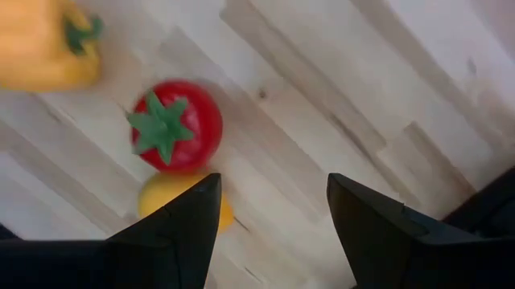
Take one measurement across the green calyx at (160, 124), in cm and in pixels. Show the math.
Physical size ≈ 5.1 cm
Opposite edges: (153, 92), (169, 164)
Size in pixels = √((169 - 153)² + (164 - 92)²) = 74 px
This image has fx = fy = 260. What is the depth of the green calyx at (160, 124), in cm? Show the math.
Depth = focal length · physical size / size in pixels = 260 · 5.1 / 74 = 17.9 cm
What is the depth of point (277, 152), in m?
0.24
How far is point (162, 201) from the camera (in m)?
0.20
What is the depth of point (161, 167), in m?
0.19
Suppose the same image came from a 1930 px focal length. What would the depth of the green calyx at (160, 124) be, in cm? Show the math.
Depth = focal length · physical size / size in pixels = 1930 · 5.1 / 74 = 133.0 cm
